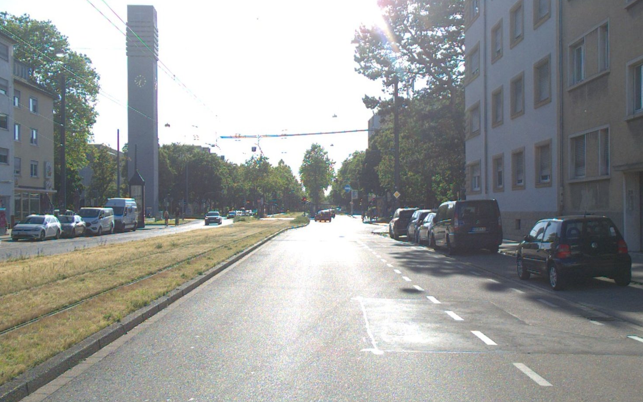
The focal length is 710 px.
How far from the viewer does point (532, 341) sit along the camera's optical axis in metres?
8.74

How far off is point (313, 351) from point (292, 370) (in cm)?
96

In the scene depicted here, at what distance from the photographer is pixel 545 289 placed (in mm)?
15051

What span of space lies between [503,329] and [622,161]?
13.2 meters

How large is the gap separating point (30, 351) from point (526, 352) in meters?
5.44

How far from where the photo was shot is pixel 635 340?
9119mm

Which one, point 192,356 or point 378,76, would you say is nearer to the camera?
point 192,356

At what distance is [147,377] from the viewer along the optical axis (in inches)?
265

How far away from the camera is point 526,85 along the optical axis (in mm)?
30627

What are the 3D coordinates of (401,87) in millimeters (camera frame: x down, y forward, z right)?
(-8297, 54407, 6131)

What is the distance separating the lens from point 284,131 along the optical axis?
53576 mm

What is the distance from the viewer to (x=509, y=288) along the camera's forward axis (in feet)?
49.6

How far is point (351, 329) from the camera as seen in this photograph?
380 inches

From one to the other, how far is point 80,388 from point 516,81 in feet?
94.9

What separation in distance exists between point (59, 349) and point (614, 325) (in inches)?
303

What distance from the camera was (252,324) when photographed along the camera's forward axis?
9921 mm

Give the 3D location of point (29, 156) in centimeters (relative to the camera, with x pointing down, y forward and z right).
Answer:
(-388, 6543, -2685)

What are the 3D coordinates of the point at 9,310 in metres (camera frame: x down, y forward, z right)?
(1.45, 9.87, -4.34)

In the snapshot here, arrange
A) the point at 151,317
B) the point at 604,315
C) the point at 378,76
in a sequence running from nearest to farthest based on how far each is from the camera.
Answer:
the point at 151,317 → the point at 604,315 → the point at 378,76

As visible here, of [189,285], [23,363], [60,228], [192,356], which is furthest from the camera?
[60,228]

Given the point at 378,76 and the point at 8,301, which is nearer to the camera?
the point at 8,301

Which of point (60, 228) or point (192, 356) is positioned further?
point (60, 228)

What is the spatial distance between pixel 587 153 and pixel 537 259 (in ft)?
30.7
